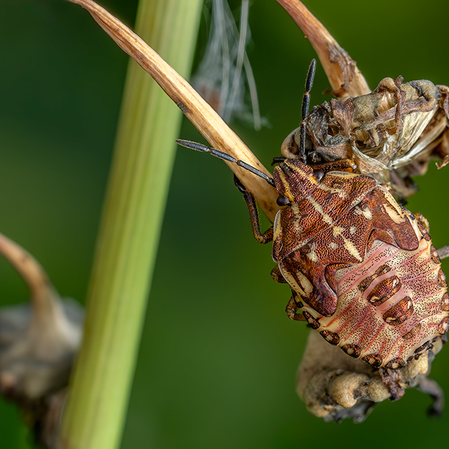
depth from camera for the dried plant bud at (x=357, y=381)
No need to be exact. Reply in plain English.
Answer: The estimated depth of the dried plant bud at (x=357, y=381) from the camera is 0.03 meters.
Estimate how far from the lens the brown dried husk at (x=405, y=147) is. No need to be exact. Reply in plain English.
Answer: The range from the camera to the brown dried husk at (x=405, y=147) is 0.03 meters.
